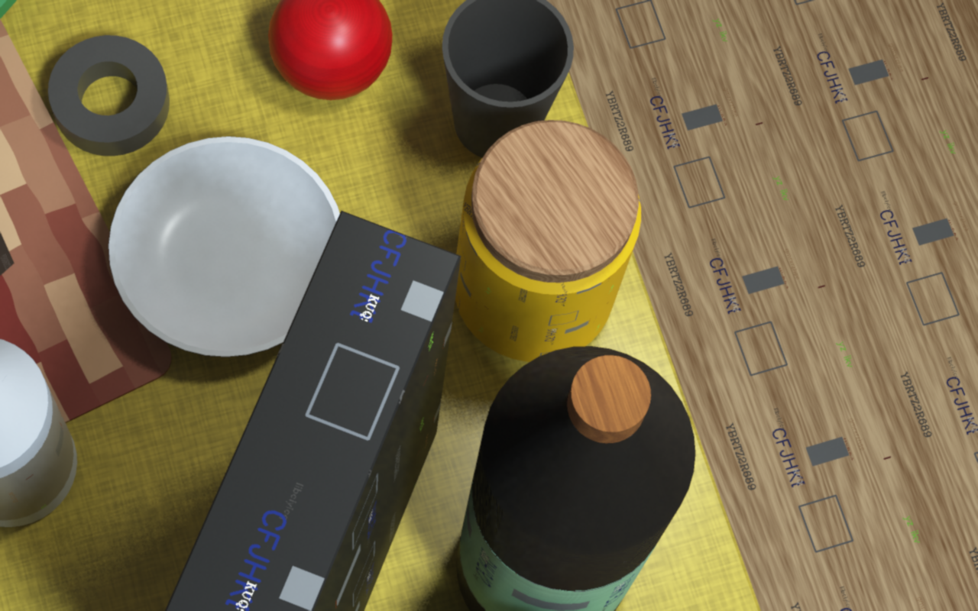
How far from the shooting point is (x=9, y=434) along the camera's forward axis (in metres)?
0.97

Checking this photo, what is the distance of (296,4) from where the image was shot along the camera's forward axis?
111.6 centimetres

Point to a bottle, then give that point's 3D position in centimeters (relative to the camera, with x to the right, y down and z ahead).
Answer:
(573,483), at (3.3, 6.9, 82.8)

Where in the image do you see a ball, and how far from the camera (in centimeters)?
(330, 45), 110.8 centimeters

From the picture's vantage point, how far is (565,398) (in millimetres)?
815

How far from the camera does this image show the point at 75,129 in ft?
3.71

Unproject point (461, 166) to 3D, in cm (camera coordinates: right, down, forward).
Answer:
(-1.5, -7.6, 115.7)

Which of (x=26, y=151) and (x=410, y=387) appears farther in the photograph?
(x=26, y=151)

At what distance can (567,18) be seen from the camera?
2.24m

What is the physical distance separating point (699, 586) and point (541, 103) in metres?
0.26

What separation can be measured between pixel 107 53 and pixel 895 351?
1.19 m

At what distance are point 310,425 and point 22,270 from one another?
1.145 feet

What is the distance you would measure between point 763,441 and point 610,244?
3.721 ft

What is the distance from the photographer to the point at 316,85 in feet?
3.69

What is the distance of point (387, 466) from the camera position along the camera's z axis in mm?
887

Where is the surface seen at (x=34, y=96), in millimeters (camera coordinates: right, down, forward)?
(-248, -114, 1153)

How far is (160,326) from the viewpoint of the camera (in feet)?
3.59

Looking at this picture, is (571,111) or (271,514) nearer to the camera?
(271,514)

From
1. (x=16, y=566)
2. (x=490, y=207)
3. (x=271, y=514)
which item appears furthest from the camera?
(x=16, y=566)
